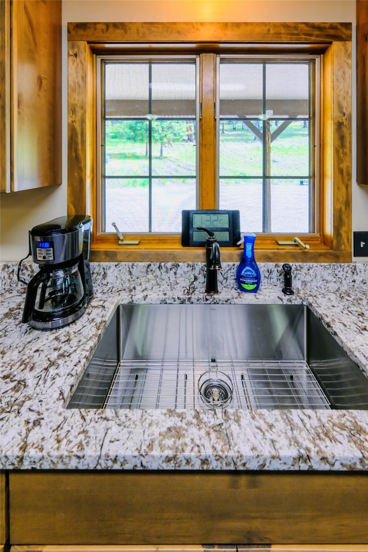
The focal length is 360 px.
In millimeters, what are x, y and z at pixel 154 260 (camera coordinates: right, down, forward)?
(-127, -68, 1525)

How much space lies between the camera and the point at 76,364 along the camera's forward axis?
86 cm

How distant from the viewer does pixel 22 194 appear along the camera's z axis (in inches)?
61.9

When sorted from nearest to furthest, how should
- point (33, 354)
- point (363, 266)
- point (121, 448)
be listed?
point (121, 448), point (33, 354), point (363, 266)

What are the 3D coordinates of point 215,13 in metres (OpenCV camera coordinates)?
(0.14, -1.11, 1.51)

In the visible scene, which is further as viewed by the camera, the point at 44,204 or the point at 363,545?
the point at 44,204

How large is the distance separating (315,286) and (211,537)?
3.60ft

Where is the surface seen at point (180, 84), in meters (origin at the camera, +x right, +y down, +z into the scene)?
(-0.02, -0.88, 1.64)

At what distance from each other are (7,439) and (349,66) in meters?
1.77

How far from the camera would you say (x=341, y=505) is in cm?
60

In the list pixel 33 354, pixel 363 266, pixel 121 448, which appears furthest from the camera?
pixel 363 266

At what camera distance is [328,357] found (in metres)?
1.12

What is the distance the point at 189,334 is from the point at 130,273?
39 centimetres

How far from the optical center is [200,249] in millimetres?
1546

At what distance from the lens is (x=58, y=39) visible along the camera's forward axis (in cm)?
148

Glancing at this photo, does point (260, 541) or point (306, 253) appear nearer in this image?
point (260, 541)

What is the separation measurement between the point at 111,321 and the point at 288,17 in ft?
4.80

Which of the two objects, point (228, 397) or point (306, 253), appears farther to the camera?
point (306, 253)

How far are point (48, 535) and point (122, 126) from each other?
1556 mm

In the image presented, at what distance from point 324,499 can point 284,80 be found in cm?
167

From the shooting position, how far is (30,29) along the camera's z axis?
3.97ft

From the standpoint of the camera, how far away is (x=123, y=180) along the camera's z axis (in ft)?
5.55

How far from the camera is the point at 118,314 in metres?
1.33
